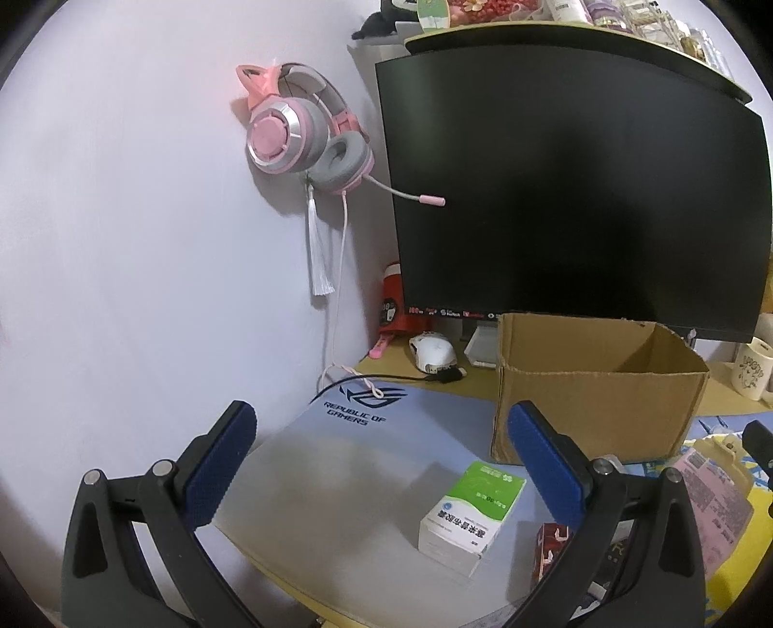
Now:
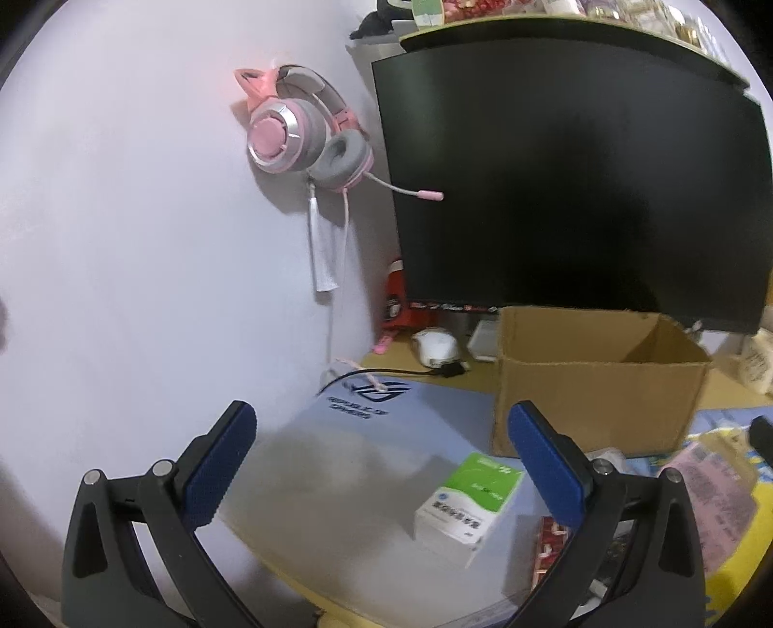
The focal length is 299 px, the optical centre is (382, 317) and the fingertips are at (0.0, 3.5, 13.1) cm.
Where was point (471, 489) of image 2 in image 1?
[475, 498]
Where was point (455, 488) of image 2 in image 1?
[459, 497]
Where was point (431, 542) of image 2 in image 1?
[436, 552]
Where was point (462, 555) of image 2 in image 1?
[467, 564]
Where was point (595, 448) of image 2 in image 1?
[594, 454]
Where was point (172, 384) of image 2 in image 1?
[169, 389]
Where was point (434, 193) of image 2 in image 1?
[436, 199]
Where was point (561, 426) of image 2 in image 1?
[561, 428]
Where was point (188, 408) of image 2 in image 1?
[185, 413]
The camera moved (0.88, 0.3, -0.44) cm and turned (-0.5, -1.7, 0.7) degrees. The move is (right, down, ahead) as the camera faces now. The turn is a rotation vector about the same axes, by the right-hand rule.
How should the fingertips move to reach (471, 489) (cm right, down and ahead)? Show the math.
Match in image 1: (475, 498)
Lens distortion: too large to triangulate
Depth by eye: about 17.3 cm
Right of the camera: about 6.1 cm
Down from the camera: about 11.8 cm
Offset = (right, down, depth) - fingertips = (6.1, 11.8, 17.3) - (0.0, 3.5, 13.1) = (6.1, 8.3, 4.2) cm
Would the fingertips close on that exact spot? no
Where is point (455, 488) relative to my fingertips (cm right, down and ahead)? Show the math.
Match in image 1: (459, 497)
Lens distortion: too large to triangulate
Depth by eye: about 17.7 cm
Right of the camera: about 5.0 cm
Down from the camera: about 11.7 cm
Offset = (right, down, depth) - fingertips = (5.0, 11.7, 17.7) - (0.0, 3.5, 13.1) = (5.0, 8.2, 4.6) cm
Would the fingertips close on that exact spot? no
